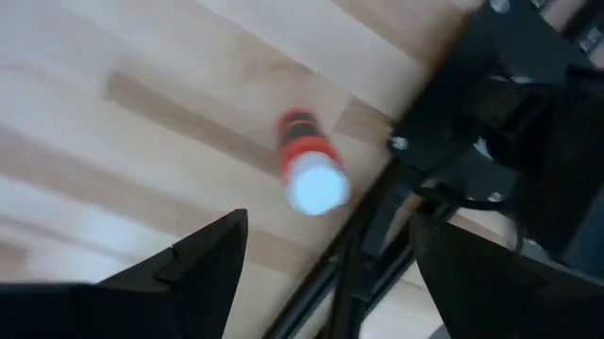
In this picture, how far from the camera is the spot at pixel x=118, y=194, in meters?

It's roughly 0.244 meters from the lens.

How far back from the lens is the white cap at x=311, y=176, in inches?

About 5.9 inches.

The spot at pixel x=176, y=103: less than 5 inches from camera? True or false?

false

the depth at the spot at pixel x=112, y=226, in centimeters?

That's 25.6 centimeters.

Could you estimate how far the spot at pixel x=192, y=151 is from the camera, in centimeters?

About 23.6 centimeters.

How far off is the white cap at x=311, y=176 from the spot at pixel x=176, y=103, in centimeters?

Straight line: 12.9 centimeters.

